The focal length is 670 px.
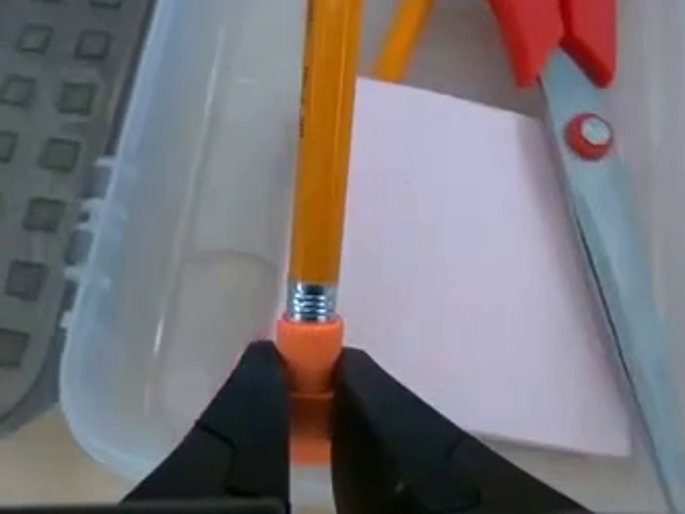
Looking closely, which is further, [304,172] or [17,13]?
[17,13]

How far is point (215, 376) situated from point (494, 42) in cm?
11.5

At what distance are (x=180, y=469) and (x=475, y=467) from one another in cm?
3.0

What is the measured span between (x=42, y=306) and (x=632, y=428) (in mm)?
134

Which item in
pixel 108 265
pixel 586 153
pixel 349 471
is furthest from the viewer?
pixel 586 153

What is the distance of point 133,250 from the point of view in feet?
0.494

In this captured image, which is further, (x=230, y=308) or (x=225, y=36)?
(x=225, y=36)

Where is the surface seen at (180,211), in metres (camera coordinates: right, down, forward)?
(-0.040, -0.011, 0.161)

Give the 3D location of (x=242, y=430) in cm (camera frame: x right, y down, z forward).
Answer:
(-1.1, 2.0, 7.4)

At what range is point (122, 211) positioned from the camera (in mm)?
144

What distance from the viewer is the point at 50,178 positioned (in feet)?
0.531

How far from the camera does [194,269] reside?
157mm

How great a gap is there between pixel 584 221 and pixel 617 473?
0.054 metres

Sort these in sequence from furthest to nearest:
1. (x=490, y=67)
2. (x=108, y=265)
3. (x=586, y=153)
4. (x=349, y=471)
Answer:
(x=490, y=67) > (x=586, y=153) > (x=108, y=265) > (x=349, y=471)

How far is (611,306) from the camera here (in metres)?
0.154

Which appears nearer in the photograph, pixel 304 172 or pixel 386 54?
pixel 304 172

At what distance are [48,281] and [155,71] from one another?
0.057 m

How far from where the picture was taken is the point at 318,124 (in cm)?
9.5

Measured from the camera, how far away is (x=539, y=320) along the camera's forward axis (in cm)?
14.9

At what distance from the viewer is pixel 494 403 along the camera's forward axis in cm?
14.1

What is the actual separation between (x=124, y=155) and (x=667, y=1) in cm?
15.2

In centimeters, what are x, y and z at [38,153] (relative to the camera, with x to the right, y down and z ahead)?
(-7.8, -2.7, 16.4)

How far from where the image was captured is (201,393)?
0.481ft
